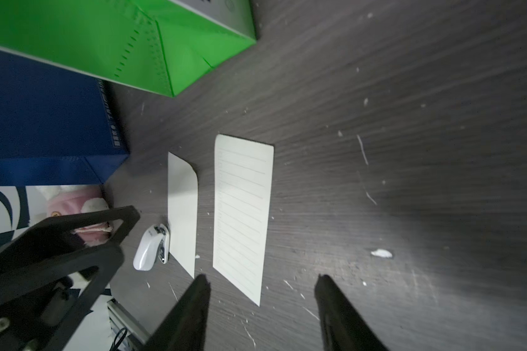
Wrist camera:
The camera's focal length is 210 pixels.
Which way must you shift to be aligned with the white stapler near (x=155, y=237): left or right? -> left
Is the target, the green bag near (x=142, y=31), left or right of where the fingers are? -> left
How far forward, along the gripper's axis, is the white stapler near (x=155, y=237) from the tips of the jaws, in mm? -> 146
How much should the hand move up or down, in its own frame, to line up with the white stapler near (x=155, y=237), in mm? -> 118 down
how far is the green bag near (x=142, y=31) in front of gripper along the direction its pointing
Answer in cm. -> 11.3
